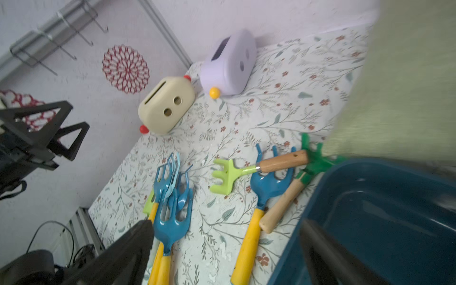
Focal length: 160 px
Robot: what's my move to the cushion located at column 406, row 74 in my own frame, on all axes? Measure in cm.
right 18.8cm, then up 7.1cm, then forward 11.7cm

